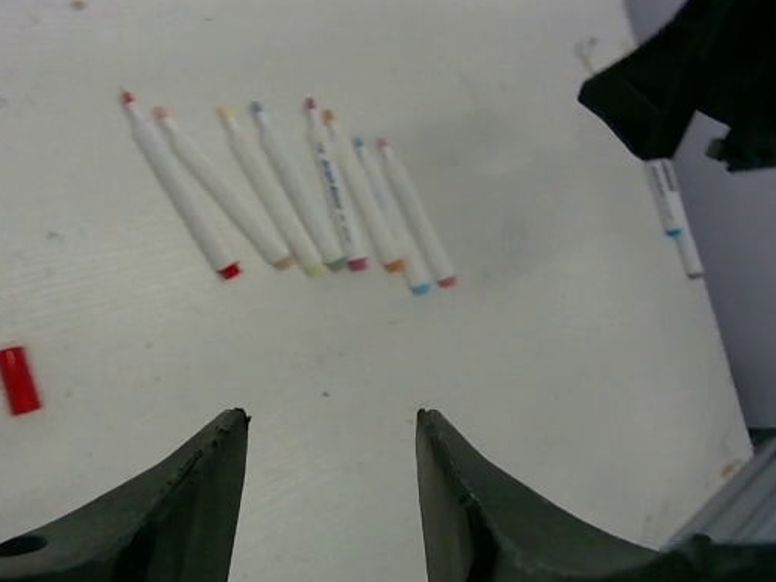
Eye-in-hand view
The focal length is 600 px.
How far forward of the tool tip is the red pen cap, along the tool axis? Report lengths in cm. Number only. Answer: 8.8
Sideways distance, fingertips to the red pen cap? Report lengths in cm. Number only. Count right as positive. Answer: -15.6
